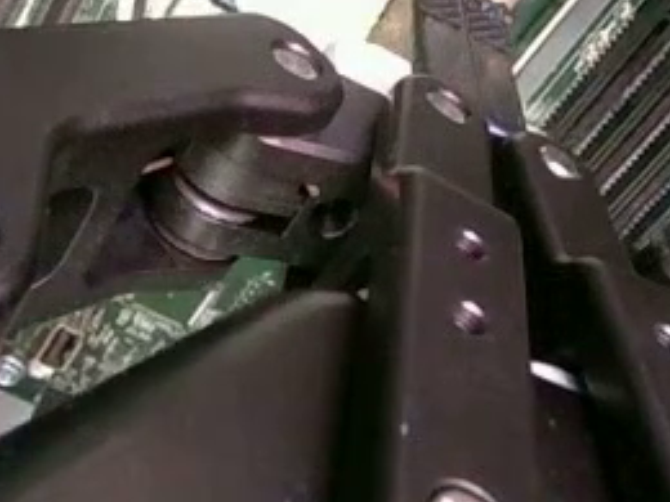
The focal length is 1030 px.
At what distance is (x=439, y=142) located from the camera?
4.39 inches

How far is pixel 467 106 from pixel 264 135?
0.031 meters

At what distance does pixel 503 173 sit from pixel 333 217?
0.071ft

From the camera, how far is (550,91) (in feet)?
0.627

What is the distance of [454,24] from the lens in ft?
0.481

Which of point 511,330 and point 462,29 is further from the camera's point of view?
point 462,29

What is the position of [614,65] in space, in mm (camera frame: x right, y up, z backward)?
(52, 35, -187)

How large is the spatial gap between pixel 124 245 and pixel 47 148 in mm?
27

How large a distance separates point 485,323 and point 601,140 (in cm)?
12.2

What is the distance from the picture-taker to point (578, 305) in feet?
0.328

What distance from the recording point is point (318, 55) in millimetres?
116

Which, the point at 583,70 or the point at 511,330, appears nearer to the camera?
the point at 511,330

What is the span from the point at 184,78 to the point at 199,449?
4.2 centimetres

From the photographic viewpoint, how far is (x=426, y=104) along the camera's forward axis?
0.390 ft

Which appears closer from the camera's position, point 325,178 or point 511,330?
point 511,330

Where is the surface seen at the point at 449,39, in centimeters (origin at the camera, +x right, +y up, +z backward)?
(1.6, 3.0, -14.2)

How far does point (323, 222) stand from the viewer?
0.117 metres

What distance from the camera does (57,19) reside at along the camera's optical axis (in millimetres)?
187

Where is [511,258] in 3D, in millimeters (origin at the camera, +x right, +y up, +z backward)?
(16, -1, -95)

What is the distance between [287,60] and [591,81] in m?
0.095

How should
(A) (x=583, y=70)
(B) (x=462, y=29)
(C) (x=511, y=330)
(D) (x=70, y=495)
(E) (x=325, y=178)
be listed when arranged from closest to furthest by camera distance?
(D) (x=70, y=495)
(C) (x=511, y=330)
(E) (x=325, y=178)
(B) (x=462, y=29)
(A) (x=583, y=70)

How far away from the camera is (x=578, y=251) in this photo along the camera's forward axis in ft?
0.352

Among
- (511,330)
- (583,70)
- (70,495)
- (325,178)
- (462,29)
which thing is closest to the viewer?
(70,495)
